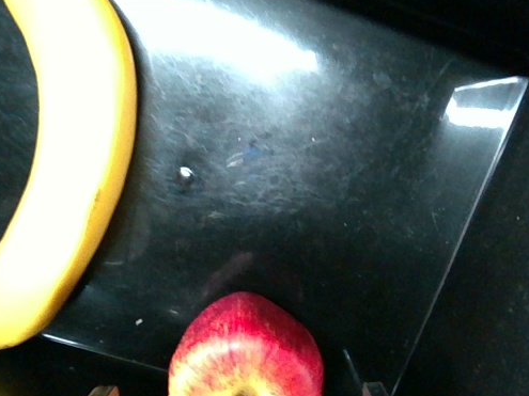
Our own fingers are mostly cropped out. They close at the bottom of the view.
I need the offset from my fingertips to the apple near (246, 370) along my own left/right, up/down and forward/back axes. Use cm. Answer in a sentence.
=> Relative to the gripper's fingertips, the apple near (246, 370) is positioned 0.1 centimeters to the right, 0.5 centimeters up and 1.1 centimeters forward.
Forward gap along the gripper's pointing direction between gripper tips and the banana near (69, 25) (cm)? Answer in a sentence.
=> The along-axis distance from the fingertips to the banana near (69, 25) works out to 1.3 centimeters.
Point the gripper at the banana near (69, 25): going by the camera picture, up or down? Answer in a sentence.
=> The gripper, to aim squarely at the banana near (69, 25), must move in the image up.
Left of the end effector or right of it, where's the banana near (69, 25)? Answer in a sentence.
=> For alignment with the banana near (69, 25), the direction of travel is left.
